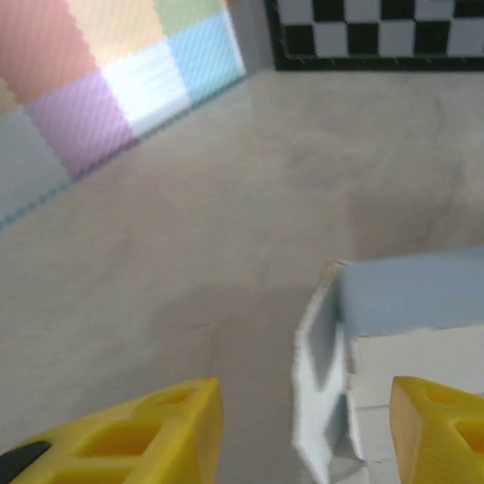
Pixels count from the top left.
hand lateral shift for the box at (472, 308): right by 0.053 m
